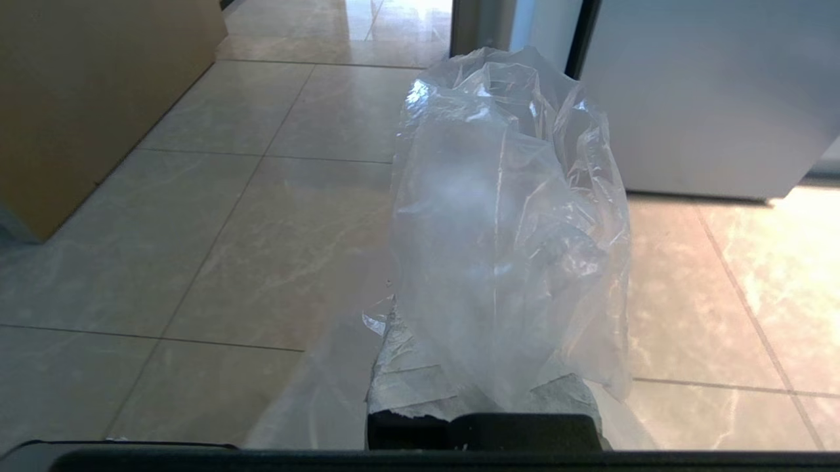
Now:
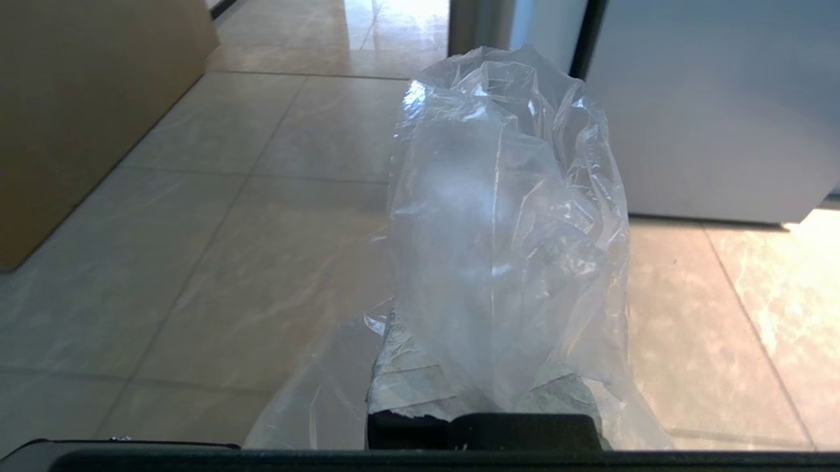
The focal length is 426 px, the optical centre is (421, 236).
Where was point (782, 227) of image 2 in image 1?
[767, 203]
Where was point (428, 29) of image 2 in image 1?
[431, 21]
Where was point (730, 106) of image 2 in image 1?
[717, 85]
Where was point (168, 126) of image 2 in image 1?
[182, 110]
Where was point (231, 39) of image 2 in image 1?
[240, 29]
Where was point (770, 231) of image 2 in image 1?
[756, 207]
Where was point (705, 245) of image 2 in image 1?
[696, 219]
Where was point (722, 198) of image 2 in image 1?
[712, 175]
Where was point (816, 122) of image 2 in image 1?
[796, 101]
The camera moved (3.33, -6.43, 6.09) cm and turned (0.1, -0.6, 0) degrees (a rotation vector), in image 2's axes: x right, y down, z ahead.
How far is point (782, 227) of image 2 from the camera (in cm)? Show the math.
Match in image 1: (767, 203)
Lens distortion: small
With the camera's turn undone = (767, 203) rotated by (-0.1, 0.6, 0) degrees = (774, 203)
Disparity in y = 203 - 227 = -24 px
Pixels from centre = 203 - 236 = -33 px
Depth = (focal length * move down - pixels from centre * move ahead) / disparity = (426 * (-6.43) - (-33) * 6.09) / (-24) = (-2739.18 - (-200.97)) / (-24) = -2538.21 / (-24) = 105.8 cm
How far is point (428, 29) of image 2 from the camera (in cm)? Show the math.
Match in image 1: (431, 21)
Lens distortion: small
With the camera's turn undone = (431, 21) rotated by (-0.1, 0.6, 0) degrees = (435, 22)
Disparity in x = 435 - 428 = 7 px, too small to triangulate
Depth ~ 193.3 cm
